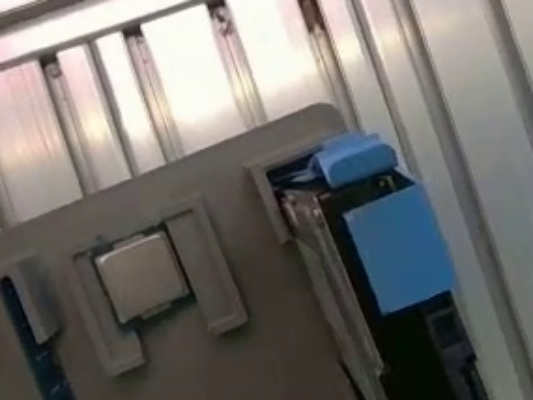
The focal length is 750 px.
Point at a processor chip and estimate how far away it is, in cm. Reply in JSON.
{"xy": [133, 277], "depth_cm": 31.4}
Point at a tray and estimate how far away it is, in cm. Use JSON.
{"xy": [202, 384], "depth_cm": 32.3}
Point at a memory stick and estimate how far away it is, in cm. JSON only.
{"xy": [55, 399], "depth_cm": 30.4}
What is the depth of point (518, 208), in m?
0.338
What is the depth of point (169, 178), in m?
0.326
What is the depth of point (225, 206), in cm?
32.4
